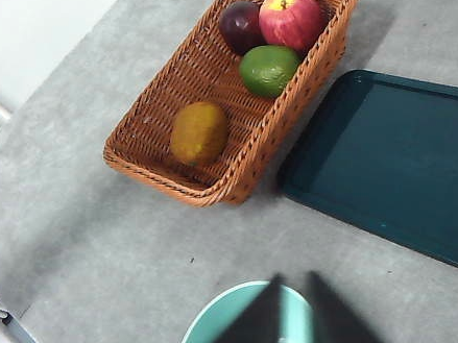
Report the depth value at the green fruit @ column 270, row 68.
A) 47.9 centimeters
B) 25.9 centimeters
A)
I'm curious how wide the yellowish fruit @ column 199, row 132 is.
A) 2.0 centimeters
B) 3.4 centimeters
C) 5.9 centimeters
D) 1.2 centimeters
C)
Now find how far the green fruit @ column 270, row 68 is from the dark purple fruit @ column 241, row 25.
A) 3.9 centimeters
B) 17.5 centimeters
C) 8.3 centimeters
C)
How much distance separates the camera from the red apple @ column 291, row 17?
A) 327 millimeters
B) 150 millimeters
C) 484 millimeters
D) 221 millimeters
C)
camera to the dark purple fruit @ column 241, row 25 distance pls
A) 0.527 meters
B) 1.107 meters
A)
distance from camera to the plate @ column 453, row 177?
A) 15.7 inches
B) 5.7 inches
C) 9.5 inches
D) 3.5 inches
A)
